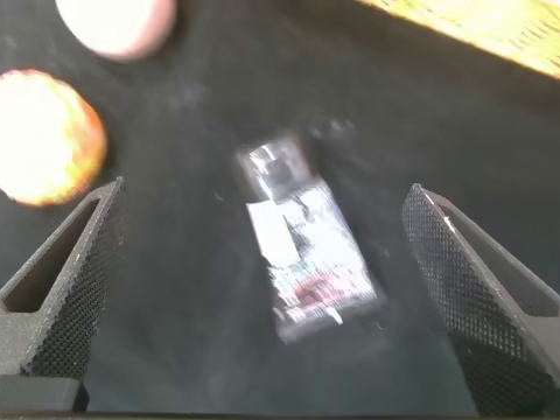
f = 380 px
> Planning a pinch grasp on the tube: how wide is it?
approx. 54 mm
